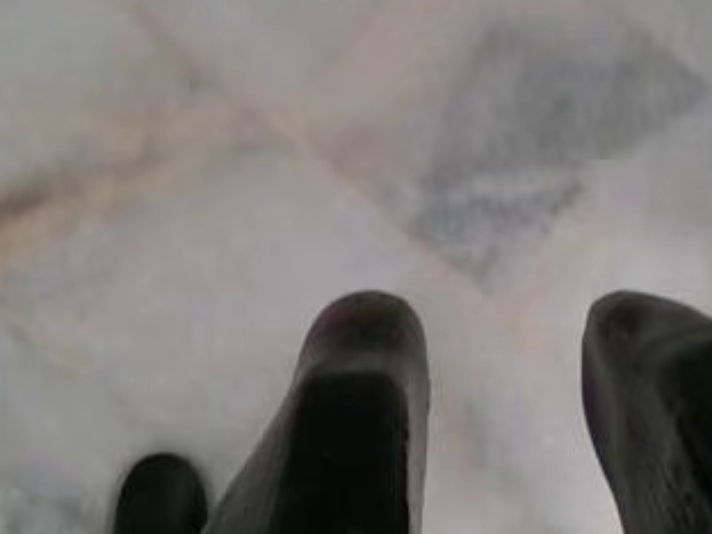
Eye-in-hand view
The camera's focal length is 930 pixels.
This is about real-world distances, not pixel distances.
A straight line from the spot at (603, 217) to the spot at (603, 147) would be 2.2 inches long.
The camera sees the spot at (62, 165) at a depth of 28.3 inches.
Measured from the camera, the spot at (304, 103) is 28.5 inches away.
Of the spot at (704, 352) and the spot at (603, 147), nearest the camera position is the spot at (704, 352).
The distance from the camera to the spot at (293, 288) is 27.3 inches.
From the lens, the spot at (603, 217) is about 27.3 inches away.
